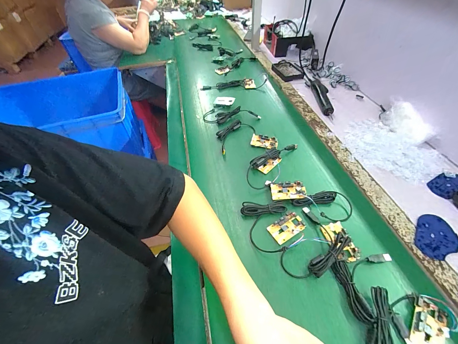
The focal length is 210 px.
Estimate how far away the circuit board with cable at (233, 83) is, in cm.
87.1
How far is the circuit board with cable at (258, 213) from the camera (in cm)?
44.0
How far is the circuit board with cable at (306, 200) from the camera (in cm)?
47.7
